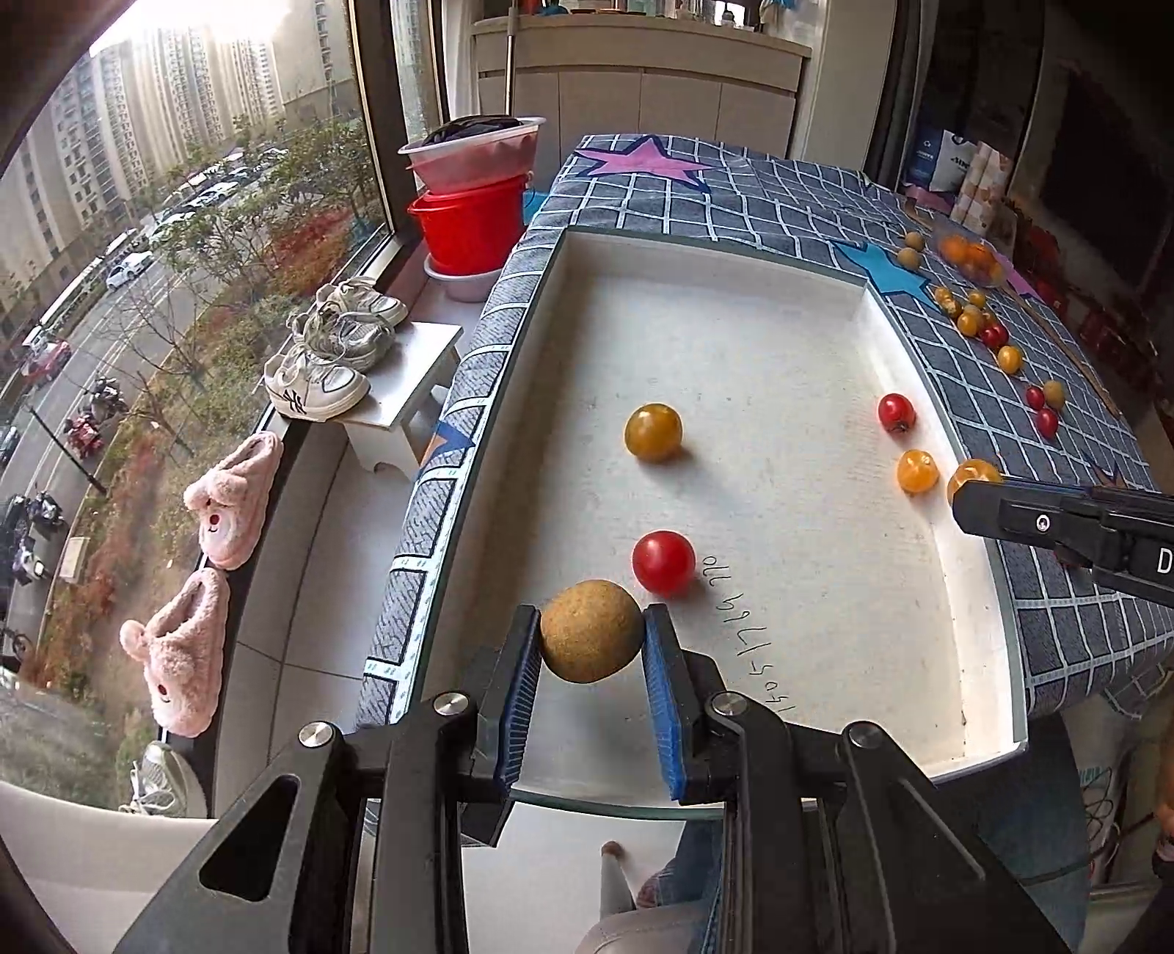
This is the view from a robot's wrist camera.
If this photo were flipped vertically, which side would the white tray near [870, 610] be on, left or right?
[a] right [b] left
a
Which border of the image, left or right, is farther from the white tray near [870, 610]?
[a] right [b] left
b
